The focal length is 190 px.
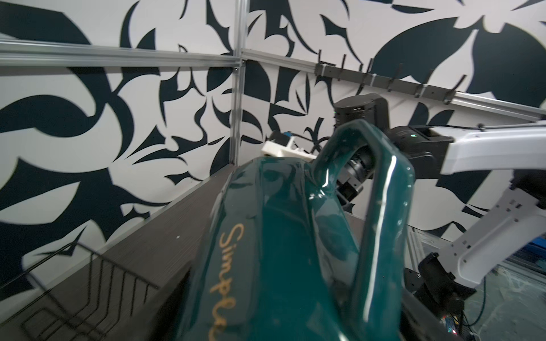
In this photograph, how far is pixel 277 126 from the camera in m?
0.817

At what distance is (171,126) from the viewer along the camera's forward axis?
1.954 ft

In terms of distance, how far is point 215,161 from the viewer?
2.828ft

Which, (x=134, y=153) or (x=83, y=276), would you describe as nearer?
(x=83, y=276)

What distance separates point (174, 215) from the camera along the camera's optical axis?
0.598 metres

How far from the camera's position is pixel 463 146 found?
25.7cm

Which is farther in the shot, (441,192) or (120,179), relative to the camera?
(441,192)

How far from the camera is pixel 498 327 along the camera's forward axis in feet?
1.534

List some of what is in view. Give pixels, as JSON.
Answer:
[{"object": "mug", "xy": [280, 236]}]

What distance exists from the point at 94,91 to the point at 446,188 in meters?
1.015

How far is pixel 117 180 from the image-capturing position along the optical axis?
0.492 m

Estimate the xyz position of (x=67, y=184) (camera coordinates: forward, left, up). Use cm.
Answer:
(40.1, 44.6, -4.1)

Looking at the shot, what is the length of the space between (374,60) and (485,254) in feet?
1.713

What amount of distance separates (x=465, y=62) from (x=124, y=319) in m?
0.968

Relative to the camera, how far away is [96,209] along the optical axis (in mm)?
465

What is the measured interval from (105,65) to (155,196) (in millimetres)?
372

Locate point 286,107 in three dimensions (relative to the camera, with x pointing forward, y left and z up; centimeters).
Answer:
(76.7, -3.3, 21.5)

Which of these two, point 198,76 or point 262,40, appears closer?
point 198,76
